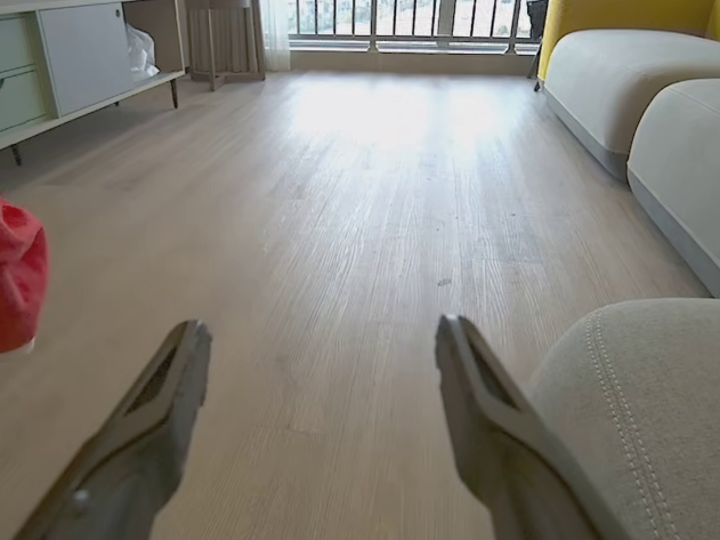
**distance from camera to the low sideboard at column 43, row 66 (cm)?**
160.1 cm

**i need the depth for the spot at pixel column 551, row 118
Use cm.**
235.2 cm

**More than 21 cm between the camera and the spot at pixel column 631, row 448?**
yep

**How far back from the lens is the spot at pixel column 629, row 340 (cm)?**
43.3 cm

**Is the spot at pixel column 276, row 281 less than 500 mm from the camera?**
nope

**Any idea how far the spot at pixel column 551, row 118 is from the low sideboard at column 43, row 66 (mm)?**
1893 mm

